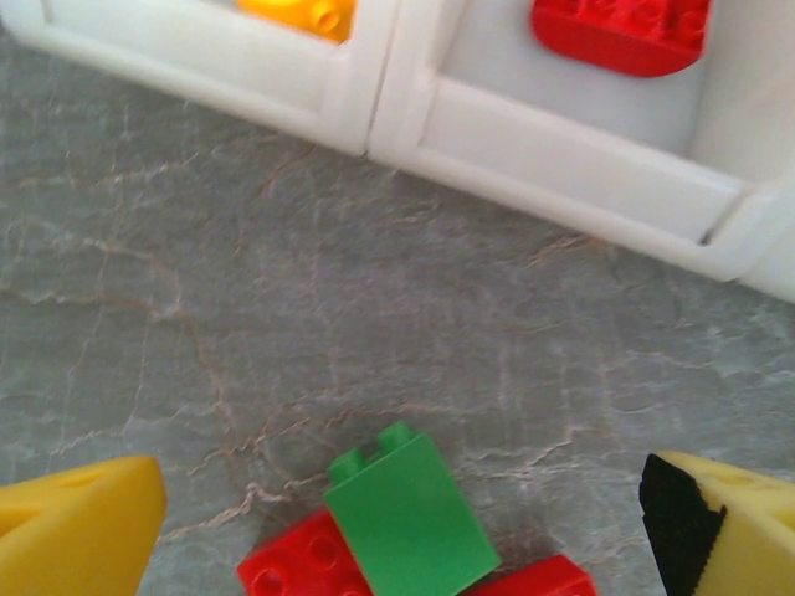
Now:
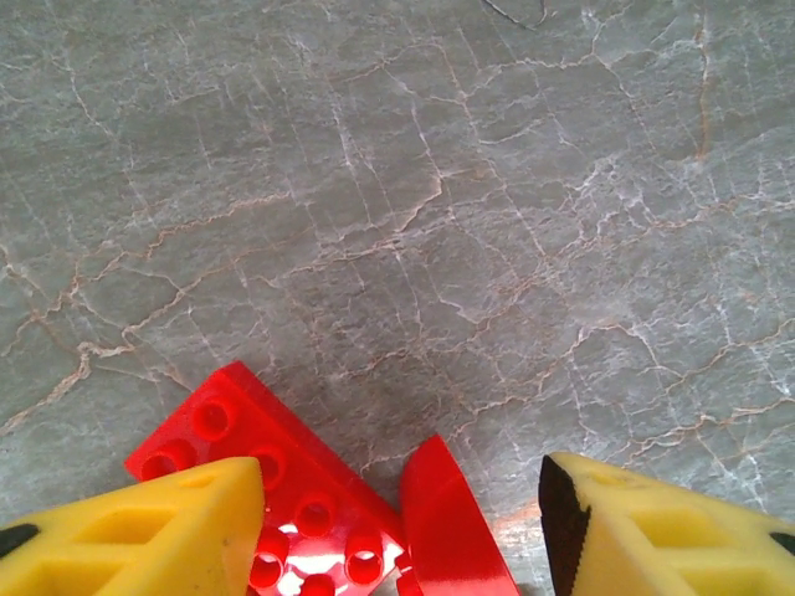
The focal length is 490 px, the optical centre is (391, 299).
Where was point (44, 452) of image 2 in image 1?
[189, 569]
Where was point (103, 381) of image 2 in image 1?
[257, 521]
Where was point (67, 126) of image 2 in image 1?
[298, 309]
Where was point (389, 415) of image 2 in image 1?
out of view
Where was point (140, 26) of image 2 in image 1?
[374, 252]
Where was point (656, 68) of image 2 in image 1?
[764, 388]
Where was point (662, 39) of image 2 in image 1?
[772, 365]
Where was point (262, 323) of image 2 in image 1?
hidden
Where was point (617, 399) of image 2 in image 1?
out of view
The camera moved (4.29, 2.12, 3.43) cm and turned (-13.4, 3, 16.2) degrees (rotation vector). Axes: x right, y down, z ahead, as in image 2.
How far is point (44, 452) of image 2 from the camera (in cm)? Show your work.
In image 1: (189, 569)
Lens distortion: small
Without the rotation = (189, 569) rotated by (13.4, -3, -16.2) degrees = (243, 482)
Shift in x = 243 - 44 = 199 px
Pixels from centre = 243 - 391 = -148 px
Depth = (focal length * move right - pixels from centre * move ahead) / shift = (490 * 4.29 - (-148) * 3.43) / 199 = (2102.1 - (-507.64)) / 199 = 2609.74 / 199 = 13.1 cm
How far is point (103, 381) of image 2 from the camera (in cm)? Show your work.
In image 1: (257, 521)
Lens distortion: small
Without the rotation = (257, 521) rotated by (13.4, -3, -16.2) degrees = (289, 426)
Shift in x = 289 - 103 = 186 px
Pixels from centre = 289 - 391 = -102 px
Depth = (focal length * move right - pixels from centre * move ahead) / shift = (490 * 4.29 - (-102) * 3.43) / 186 = (2102.1 - (-349.86)) / 186 = 2451.96 / 186 = 13.2 cm
